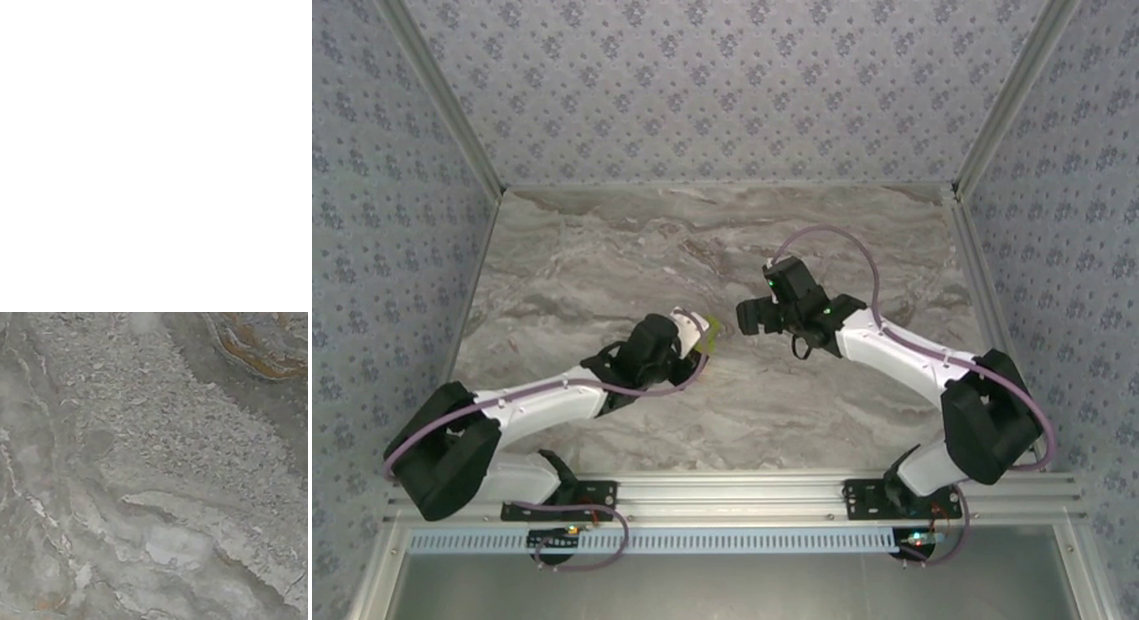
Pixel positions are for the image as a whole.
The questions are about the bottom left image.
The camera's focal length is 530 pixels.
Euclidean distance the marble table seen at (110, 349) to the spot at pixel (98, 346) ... 0.5 centimeters
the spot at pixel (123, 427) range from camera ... 21.4 centimeters
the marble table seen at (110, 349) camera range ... 21.8 centimeters
